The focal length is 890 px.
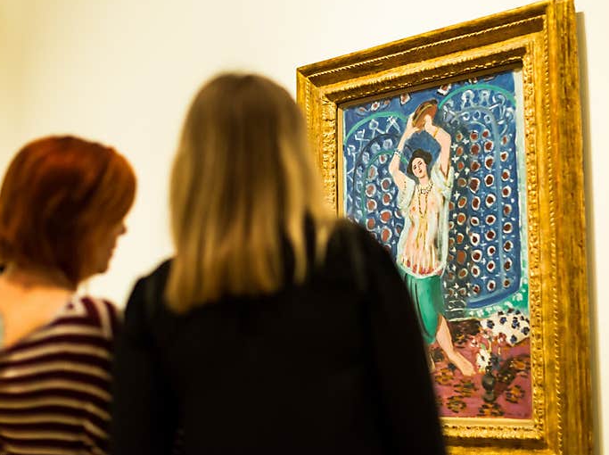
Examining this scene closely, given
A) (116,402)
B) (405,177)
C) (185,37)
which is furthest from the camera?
(185,37)

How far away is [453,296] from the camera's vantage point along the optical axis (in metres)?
2.98

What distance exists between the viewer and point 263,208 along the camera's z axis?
4.66 ft

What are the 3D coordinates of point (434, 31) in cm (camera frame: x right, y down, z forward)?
(46, -69, 313)

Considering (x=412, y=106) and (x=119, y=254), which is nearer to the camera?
(x=412, y=106)

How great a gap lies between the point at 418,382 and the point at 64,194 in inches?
28.6

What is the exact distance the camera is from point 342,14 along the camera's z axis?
3.54 meters

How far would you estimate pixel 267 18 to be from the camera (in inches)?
151

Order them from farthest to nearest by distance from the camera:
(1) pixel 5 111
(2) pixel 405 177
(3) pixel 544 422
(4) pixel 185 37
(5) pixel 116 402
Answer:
1. (1) pixel 5 111
2. (4) pixel 185 37
3. (2) pixel 405 177
4. (3) pixel 544 422
5. (5) pixel 116 402

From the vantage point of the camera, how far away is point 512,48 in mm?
2928

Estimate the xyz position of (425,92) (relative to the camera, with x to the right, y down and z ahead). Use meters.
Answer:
(0.43, -0.48, 3.18)

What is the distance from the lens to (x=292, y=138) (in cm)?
148

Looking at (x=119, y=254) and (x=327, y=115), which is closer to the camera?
(x=327, y=115)

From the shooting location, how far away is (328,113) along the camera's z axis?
346cm

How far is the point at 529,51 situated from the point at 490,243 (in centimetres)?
63

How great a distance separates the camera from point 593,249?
271 cm

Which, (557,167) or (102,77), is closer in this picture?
(557,167)

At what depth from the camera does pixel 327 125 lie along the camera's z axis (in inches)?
136

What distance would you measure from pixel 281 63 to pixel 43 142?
2163mm

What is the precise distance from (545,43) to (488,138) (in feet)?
1.16

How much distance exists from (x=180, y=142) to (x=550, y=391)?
163 cm

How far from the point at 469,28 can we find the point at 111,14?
89.2 inches

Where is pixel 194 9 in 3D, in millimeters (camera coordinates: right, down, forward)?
(-512, -1019, 4166)
